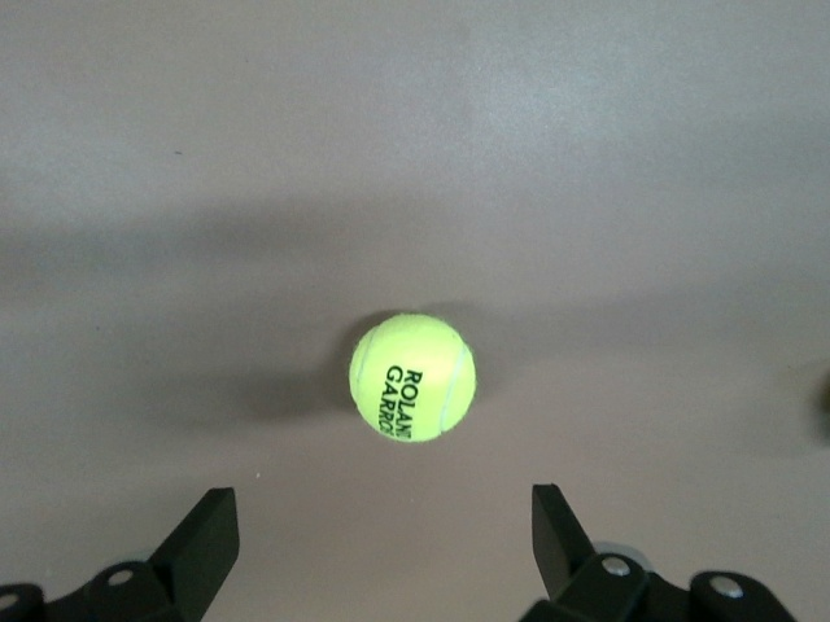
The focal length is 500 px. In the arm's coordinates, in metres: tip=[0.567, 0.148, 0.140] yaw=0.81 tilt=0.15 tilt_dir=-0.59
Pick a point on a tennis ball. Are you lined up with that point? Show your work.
Tennis ball: pixel (410, 369)
Where the gripper would land: (389, 388)
Gap right in the picture: about 0.011 m
Gap up in the picture: about 0.009 m
Picture right, in the arm's axes = (cos(yaw), sin(yaw)) = (cos(0.81), sin(0.81)) = (0.689, 0.724)
Picture up, in the arm's axes = (-sin(yaw), cos(yaw)) = (-0.724, 0.689)
Move = gap right * picture right + gap up * picture up = 0.011 * (0.689, 0.724) + 0.009 * (-0.724, 0.689) = (0.001, 0.014) m
Target = tip + move = (0.567, 0.148) + (0.001, 0.014) = (0.568, 0.162) m
Length of the move = sqrt(0.001^2 + 0.014^2) = 0.014 m
Lined up (within 0.02 m)? 0.014 < 0.02, so yes
